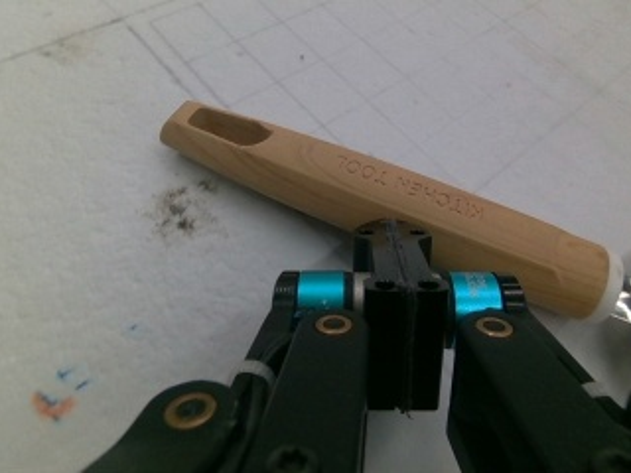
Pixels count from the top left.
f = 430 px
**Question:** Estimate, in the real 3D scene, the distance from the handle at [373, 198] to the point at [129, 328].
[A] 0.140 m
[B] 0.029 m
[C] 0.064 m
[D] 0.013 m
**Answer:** [C]

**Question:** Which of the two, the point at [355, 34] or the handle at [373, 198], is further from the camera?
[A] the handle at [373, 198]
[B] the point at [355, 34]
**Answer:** [B]

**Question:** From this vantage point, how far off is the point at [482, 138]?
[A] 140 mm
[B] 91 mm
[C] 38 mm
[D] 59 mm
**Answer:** [A]

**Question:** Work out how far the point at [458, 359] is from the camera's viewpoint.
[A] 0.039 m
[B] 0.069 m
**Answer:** [B]

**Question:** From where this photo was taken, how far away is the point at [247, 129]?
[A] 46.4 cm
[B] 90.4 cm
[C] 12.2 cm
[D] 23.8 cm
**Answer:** [C]

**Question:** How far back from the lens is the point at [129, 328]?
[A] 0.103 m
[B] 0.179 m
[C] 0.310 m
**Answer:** [A]

